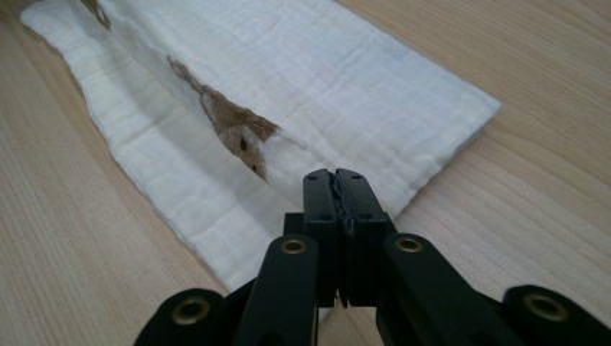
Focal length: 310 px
<question>Find the real distance, not the image one, between the spot at column 443, row 264 and the spot at column 19, row 330. Give it in centimeters.</question>
<answer>16.5 cm</answer>
<question>does the camera sit more than 10 cm from the spot at column 258, row 195</question>
<answer>Yes</answer>
<question>Please compare the spot at column 487, row 136 and the spot at column 79, row 35 and say which is nearer to the camera.</question>
<answer>The spot at column 487, row 136</answer>
<question>Could you estimate how far the spot at column 443, row 264 is from the camera? Give it in centimeters.</question>
<answer>6.2 cm</answer>
